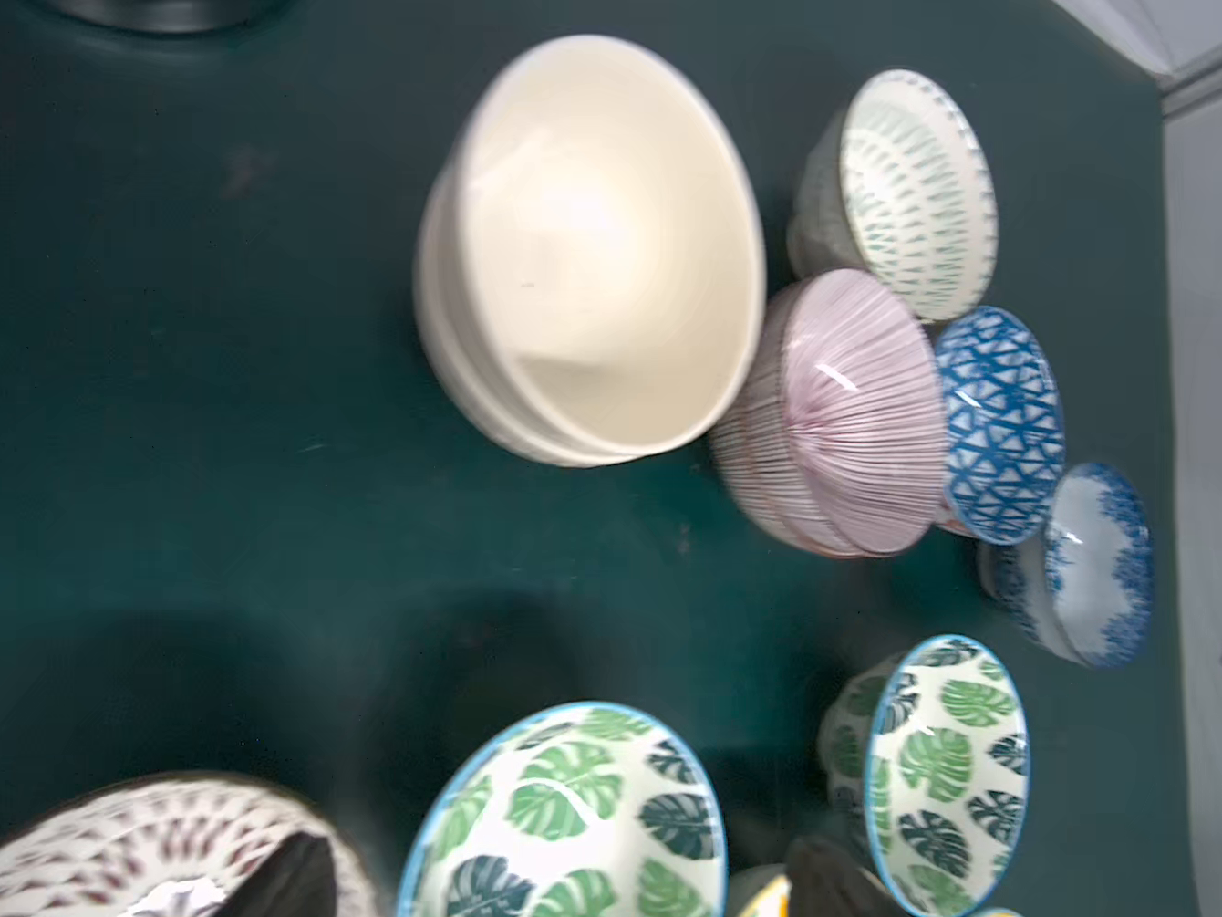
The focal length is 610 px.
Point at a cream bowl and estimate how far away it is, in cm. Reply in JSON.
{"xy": [592, 221], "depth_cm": 20.2}
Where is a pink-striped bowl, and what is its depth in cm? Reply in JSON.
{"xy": [829, 442], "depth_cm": 28.5}
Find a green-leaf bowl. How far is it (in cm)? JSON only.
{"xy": [567, 864], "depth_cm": 25.1}
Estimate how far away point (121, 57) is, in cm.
20.1
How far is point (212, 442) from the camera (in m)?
0.209
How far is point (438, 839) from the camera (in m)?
0.203
